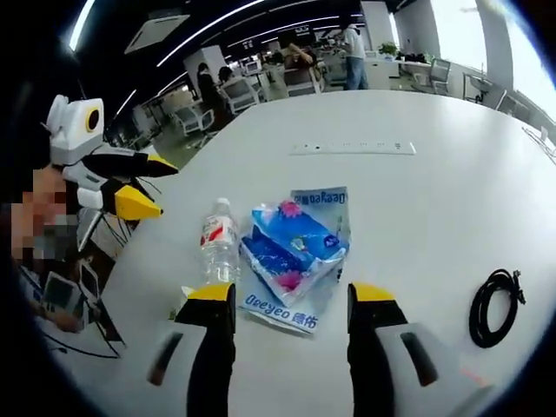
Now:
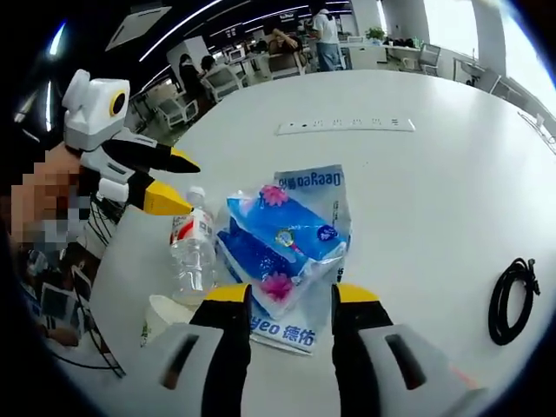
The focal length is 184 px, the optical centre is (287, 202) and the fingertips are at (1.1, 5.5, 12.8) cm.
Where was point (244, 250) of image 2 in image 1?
[264, 252]
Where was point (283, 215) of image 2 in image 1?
[297, 225]
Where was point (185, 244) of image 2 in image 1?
[214, 245]
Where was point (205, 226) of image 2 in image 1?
[232, 231]
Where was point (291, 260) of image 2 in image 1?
[302, 259]
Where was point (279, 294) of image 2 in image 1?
[291, 287]
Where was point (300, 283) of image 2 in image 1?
[308, 277]
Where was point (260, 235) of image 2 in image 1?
[278, 240]
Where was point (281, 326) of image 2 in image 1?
[291, 312]
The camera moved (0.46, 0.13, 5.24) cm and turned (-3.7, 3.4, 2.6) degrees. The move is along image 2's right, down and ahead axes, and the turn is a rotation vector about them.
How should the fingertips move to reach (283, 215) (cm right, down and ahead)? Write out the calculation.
Match in image 1: (297, 225)
Lens distortion: small
Corrected for the turn = (297, 225) rotated by (3.7, -3.4, -2.6) degrees = (287, 213)
Shift in x = 287 - 283 = 4 px, too small to triangulate
Estimated depth ≈ 20.7 cm
Right of the camera = (x - centre x) · depth / focal length = (283 - 287) · 20.7 / 184 = -0.5 cm
Down from the camera = (y - centre y) · depth / focal length = (215 - 202) · 20.7 / 184 = 1.5 cm
From the fingertips = (right, down, depth) - fingertips = (-0.5, 1.5, 20.7) - (1.1, 5.5, 12.8) = (-1.6, -4.0, 7.9) cm
Would the fingertips close on that exact spot? no
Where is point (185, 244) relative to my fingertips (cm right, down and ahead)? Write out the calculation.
Match in image 1: (214, 245)
Lens distortion: too large to triangulate
Estimated depth ≈ 18.0 cm
Right of the camera ≈ -11.6 cm
Down from the camera ≈ 4.8 cm
From the fingertips = (right, down, depth) - fingertips = (-11.6, 4.8, 18.0) - (1.1, 5.5, 12.8) = (-12.7, -0.7, 5.2) cm
Would the fingertips close on that exact spot? no
